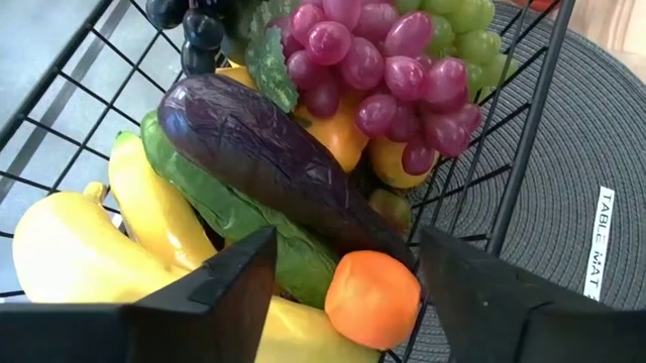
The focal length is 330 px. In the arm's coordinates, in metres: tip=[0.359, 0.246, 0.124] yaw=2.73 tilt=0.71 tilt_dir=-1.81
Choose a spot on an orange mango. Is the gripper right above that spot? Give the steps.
Orange mango: at (373, 300)
Where the gripper would land: (361, 256)
Offset right in the picture ≈ 0.005 m
Offset up in the picture ≈ -0.019 m
Picture right, in the arm's axes = (cos(yaw), sin(yaw)) = (cos(2.73), sin(2.73)) = (-0.916, 0.400)
Picture up, in the arm's axes = (-sin(yaw), cos(yaw)) = (-0.400, -0.916)
Move = offset right × picture right + offset up × picture up = 0.005 × (-0.916, 0.400) + (-0.019) × (-0.400, -0.916) = (0.003, 0.019) m
New position = tip + move = (0.359, 0.246) + (0.003, 0.019) = (0.362, 0.265) m
Length of the move = √(0.003² + 0.019²) = 0.019 m
Lined up (within 0.02 m)? 0.019 < 0.02, so yes
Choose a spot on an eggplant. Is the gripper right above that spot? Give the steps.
Eggplant: at (273, 165)
Where the gripper would land: (361, 256)
Offset right in the picture ≈ -0.033 m
Offset up in the picture ≈ 0.034 m
Picture right, in the arm's axes = (cos(yaw), sin(yaw)) = (cos(2.73), sin(2.73)) = (-0.916, 0.400)
Picture up, in the arm's axes = (-sin(yaw), cos(yaw)) = (-0.400, -0.916)
Move = offset right × picture right + offset up × picture up = -0.033 × (-0.916, 0.400) + 0.034 × (-0.400, -0.916) = (0.017, -0.044) m
New position = tip + move = (0.359, 0.246) + (0.017, -0.044) = (0.376, 0.202) m
Length of the move = √(0.017² + (-0.044)²) = 0.047 m
Lined up (within 0.02 m)? 0.047 ≥ 0.02, so no
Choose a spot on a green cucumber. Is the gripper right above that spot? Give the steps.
Green cucumber: at (237, 206)
Where the gripper would land: (361, 256)
Offset right in the picture ≈ -0.057 m
Offset up in the picture ≈ 0.024 m
Picture right, in the arm's axes = (cos(yaw), sin(yaw)) = (cos(2.73), sin(2.73)) = (-0.916, 0.400)
Picture up, in the arm's axes = (-sin(yaw), cos(yaw)) = (-0.400, -0.916)
Move = offset right × picture right + offset up × picture up = -0.057 × (-0.916, 0.400) + 0.024 × (-0.400, -0.916) = (0.043, -0.045) m
New position = tip + move = (0.359, 0.246) + (0.043, -0.045) = (0.402, 0.201) m
Length of the move = √(0.043² + (-0.045)²) = 0.062 m
Lined up (within 0.02 m)? 0.062 ≥ 0.02, so no
